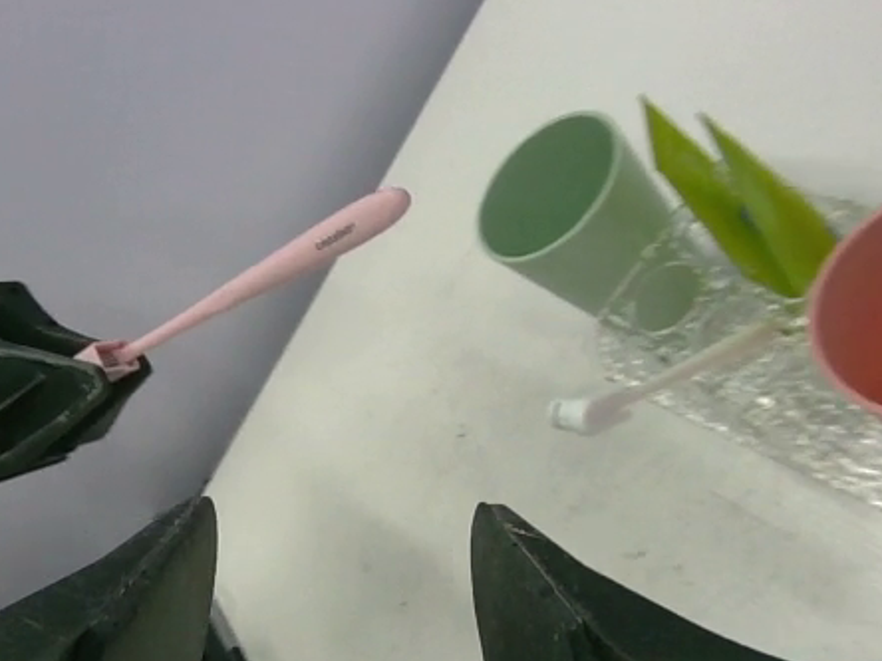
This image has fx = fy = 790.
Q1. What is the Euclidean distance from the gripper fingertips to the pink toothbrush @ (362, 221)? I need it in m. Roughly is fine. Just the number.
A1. 0.17

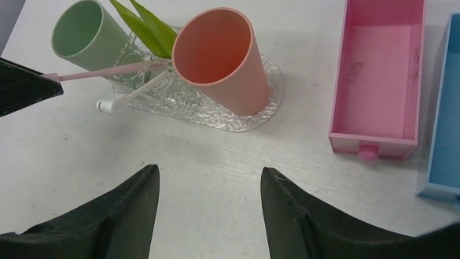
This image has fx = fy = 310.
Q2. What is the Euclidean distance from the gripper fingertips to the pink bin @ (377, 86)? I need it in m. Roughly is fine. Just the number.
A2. 0.29

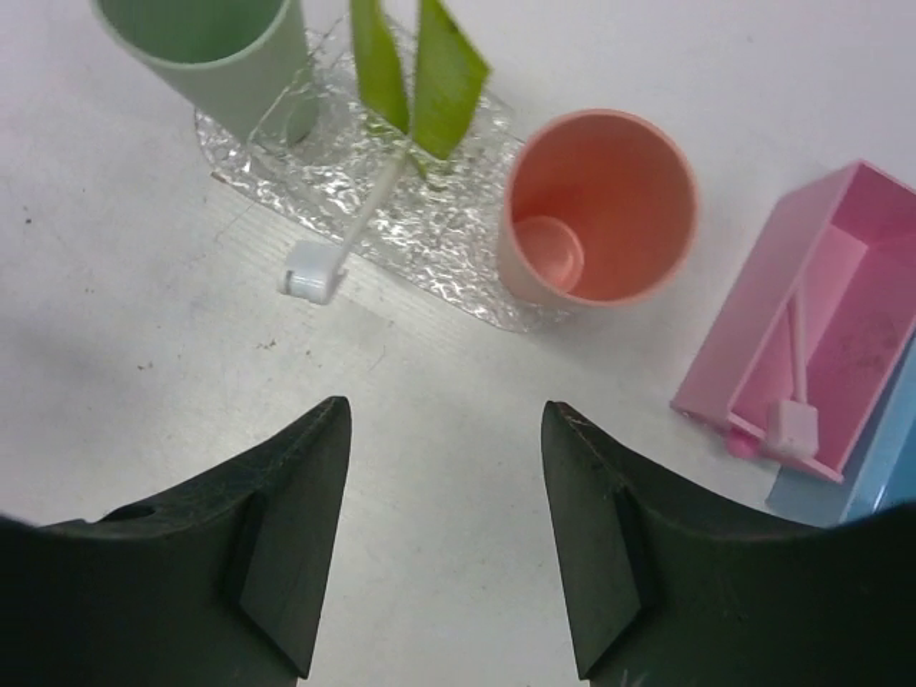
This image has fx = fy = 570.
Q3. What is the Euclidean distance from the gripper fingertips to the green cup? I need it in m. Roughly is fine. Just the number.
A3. 0.20

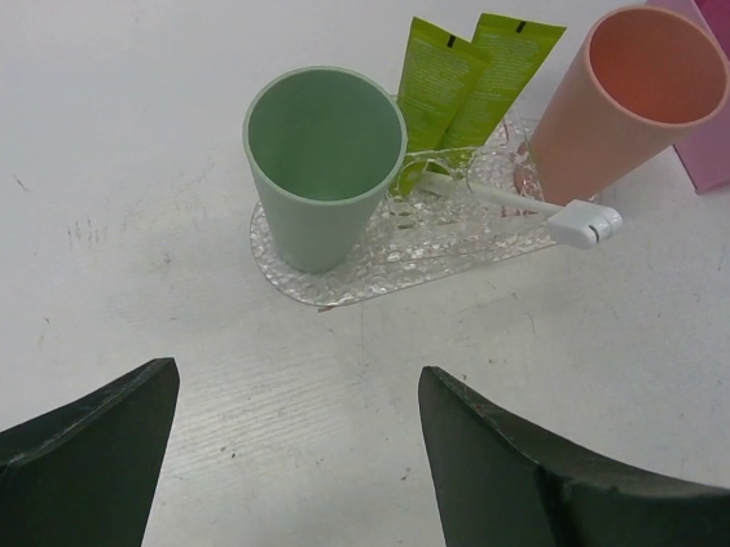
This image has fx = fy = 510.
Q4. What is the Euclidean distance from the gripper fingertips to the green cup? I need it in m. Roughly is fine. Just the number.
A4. 0.22

